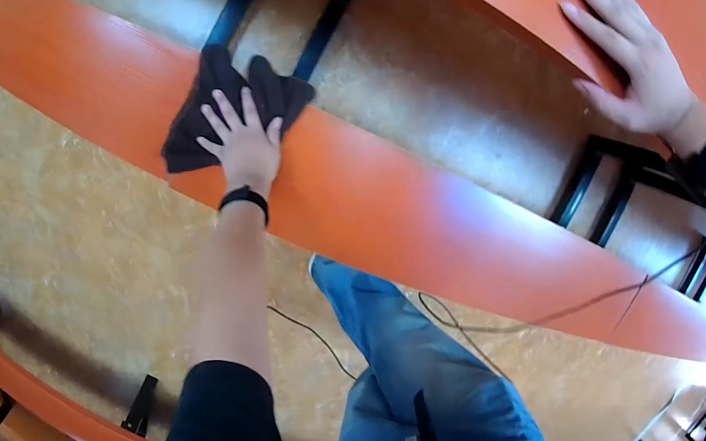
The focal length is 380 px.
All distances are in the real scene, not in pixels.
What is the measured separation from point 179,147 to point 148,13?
501 mm

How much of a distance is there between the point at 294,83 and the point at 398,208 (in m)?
0.28

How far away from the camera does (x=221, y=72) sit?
1.819ft

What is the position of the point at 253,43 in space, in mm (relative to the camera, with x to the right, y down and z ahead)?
(-264, -452, 876)

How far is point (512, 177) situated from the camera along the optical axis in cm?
105.6

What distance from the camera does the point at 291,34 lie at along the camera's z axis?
0.89 m

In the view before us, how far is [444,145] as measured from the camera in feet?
3.34

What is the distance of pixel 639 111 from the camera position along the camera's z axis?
0.798ft

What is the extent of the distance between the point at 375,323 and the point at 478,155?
579mm

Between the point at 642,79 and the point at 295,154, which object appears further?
the point at 295,154

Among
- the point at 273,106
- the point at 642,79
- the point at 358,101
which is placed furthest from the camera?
the point at 358,101

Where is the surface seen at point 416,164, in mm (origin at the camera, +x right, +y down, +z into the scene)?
(108, -95, 632)

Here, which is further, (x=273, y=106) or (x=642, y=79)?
(x=273, y=106)

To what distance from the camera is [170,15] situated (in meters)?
0.77

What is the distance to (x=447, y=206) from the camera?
65.9 cm

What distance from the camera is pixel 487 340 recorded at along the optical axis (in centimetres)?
127.2

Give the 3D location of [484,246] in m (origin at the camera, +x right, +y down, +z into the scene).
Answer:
(0.250, 0.055, 0.695)

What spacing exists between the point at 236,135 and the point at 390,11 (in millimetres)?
599

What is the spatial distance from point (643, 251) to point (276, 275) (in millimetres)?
1449

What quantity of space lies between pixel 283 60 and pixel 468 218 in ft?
1.98

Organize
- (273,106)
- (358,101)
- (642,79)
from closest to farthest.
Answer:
(642,79), (273,106), (358,101)

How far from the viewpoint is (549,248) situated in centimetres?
71.8
